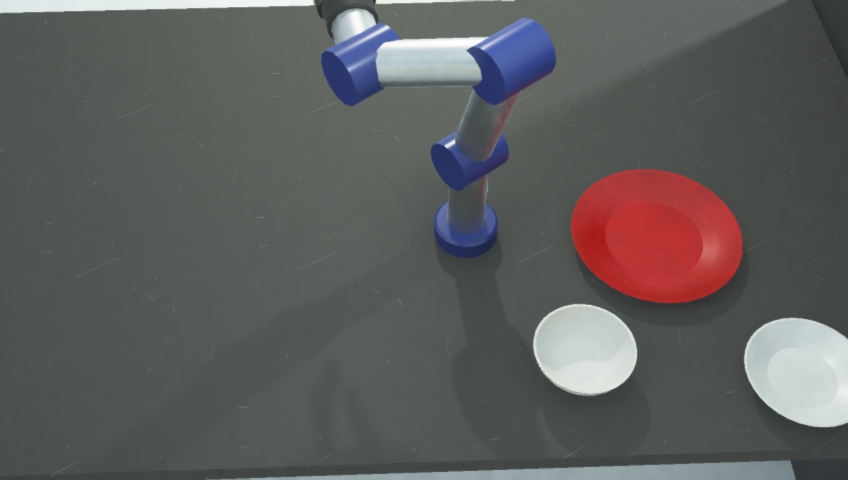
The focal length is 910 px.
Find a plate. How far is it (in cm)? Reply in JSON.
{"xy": [657, 236], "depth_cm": 137.1}
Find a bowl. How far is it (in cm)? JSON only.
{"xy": [585, 349], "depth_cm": 125.2}
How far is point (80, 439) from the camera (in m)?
1.18
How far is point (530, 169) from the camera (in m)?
1.46
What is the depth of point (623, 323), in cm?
122.6
